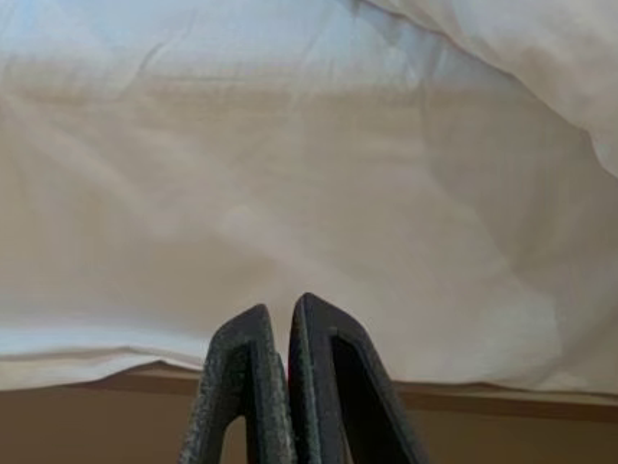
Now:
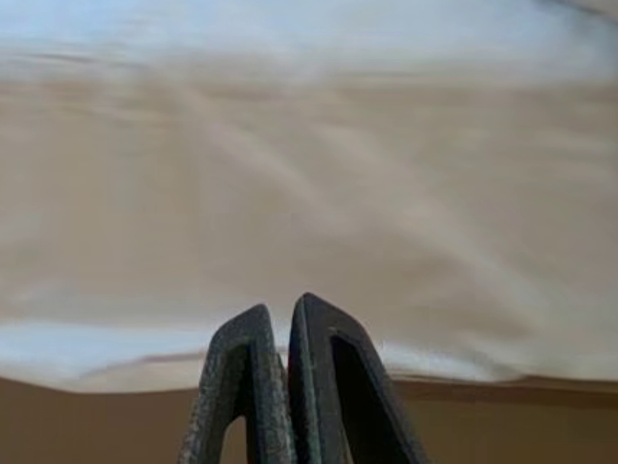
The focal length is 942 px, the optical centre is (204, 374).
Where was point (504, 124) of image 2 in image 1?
[316, 128]
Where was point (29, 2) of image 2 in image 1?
out of view
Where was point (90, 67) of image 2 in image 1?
out of view
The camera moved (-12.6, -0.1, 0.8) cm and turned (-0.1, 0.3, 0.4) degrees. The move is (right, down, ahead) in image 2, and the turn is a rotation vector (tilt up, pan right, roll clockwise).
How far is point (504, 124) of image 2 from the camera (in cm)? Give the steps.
In image 1: (316, 128)
Lens distortion: small
Corrected for the turn = (316, 128) rotated by (0.1, -0.3, -0.4) degrees = (309, 126)
Parallax in x = 309 - 504 = -195 px
Pixels from centre = 309 - 204 = 105 px
Depth = (focal length * move right - pixels from centre * move ahead) / parallax = (942 * (-12.6) - 105 * 0.8) / (-195) = (-11869.2 - 84) / (-195) = -11953.2 / (-195) = 61.3 cm
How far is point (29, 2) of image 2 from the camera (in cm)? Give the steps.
In image 1: out of view, so can't triangulate
Estimated depth ≈ 65.8 cm
